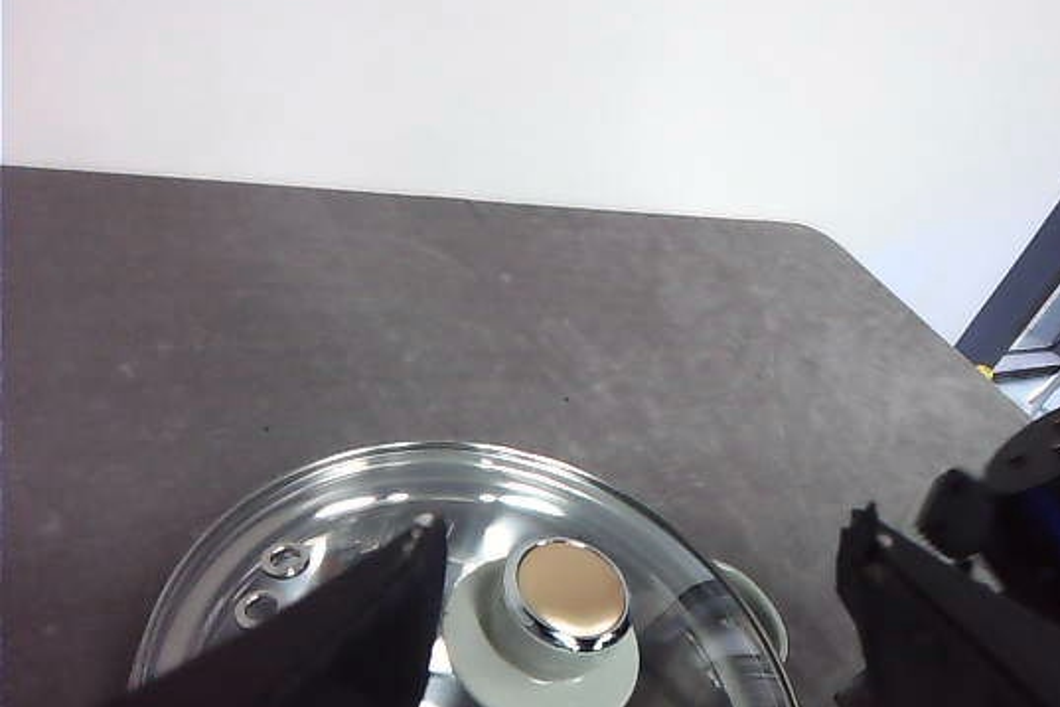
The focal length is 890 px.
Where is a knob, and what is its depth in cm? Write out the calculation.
Location: (571, 593)
Endpoints: (448, 656), (631, 623)
Apparent span = sqrt((631 - 448)**2 + (656 - 623)**2) = 186 px
Physical span ~ 6.0 cm
Depth = focal length * physical span / apparent span = 890 * 6.0 / 186 = 28.7 cm
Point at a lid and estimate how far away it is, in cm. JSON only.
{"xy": [334, 540], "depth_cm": 36.7}
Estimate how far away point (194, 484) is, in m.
0.492
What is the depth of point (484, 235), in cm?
82.6
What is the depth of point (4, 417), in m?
0.482
